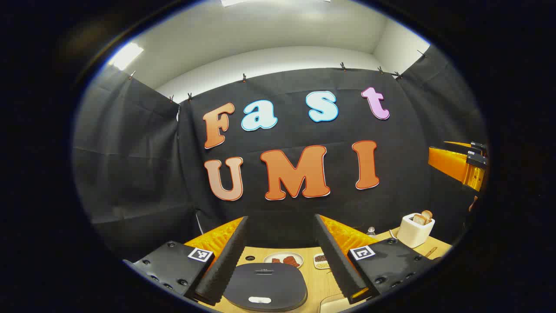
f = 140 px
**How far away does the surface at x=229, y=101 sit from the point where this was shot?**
93.1 cm

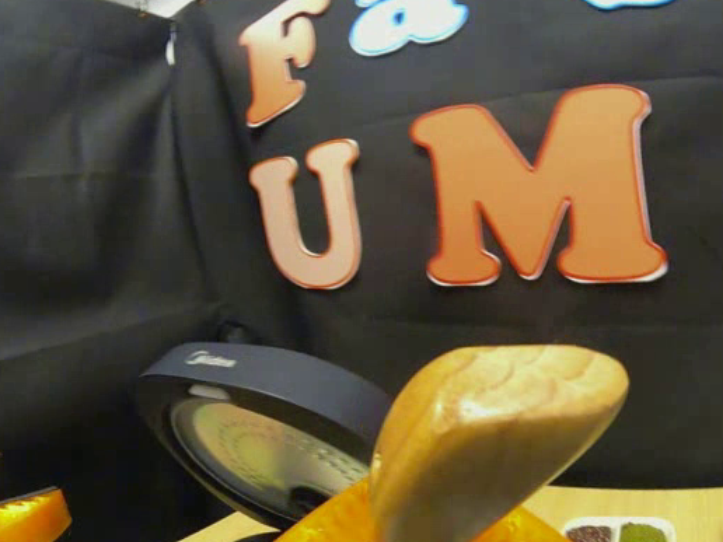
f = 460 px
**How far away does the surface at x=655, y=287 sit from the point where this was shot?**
49.6 cm

